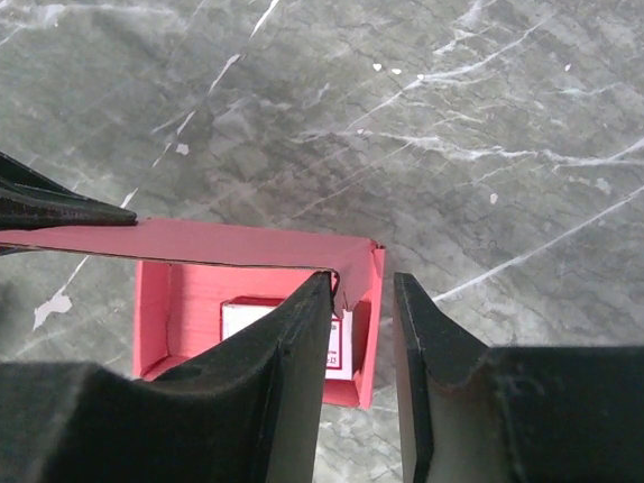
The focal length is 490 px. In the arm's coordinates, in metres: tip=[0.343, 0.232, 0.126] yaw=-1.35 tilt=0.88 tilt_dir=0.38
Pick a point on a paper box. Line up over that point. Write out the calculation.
Paper box: at (245, 261)
Spot straight below the gripper: (411, 254)
Error right in the image ≈ -0.049 m
Error up in the image ≈ 0.004 m
Image right, in the arm's axes = (cos(yaw), sin(yaw)) = (cos(-1.35), sin(-1.35)) = (0.219, -0.976)
Image up, in the arm's axes = (-sin(yaw), cos(yaw)) = (0.976, 0.219)
Move = error right * image right + error up * image up = -0.049 * (0.219, -0.976) + 0.004 * (0.976, 0.219) = (-0.007, 0.049) m
Goal = tip + move = (0.343, 0.232) + (-0.007, 0.049) = (0.336, 0.281) m
Length of the move = sqrt((-0.007)^2 + 0.049^2) = 0.049 m
Lined up before moving (within 0.02 m)? 0.049 >= 0.02, so no
